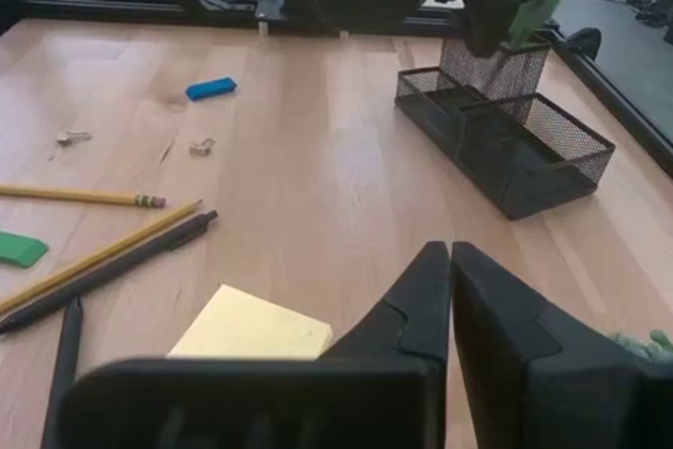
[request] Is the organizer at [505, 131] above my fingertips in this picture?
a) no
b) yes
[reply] b) yes
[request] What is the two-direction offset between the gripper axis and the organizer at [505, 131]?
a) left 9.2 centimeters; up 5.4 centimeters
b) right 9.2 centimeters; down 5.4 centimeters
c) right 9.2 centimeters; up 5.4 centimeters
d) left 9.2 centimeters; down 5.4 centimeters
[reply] b) right 9.2 centimeters; down 5.4 centimeters
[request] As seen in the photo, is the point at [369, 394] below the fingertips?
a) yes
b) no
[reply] a) yes
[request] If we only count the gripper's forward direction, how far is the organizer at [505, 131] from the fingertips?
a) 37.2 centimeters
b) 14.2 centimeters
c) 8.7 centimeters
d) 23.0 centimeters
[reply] a) 37.2 centimeters
